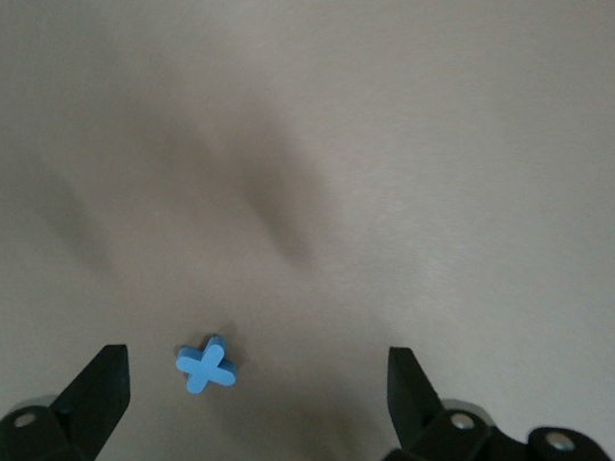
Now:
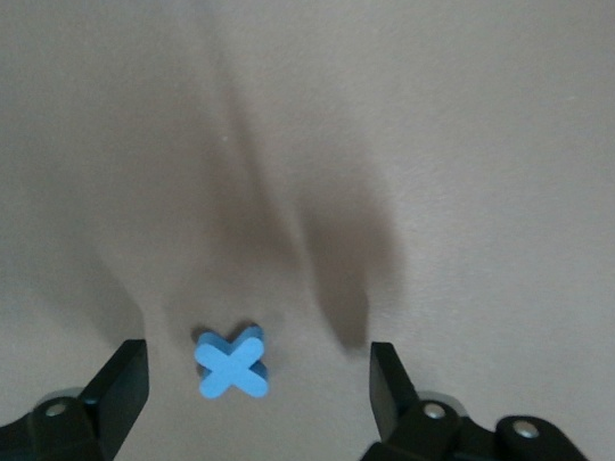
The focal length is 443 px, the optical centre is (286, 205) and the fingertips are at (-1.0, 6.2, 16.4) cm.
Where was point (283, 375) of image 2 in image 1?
[249, 367]
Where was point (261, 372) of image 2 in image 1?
[230, 368]
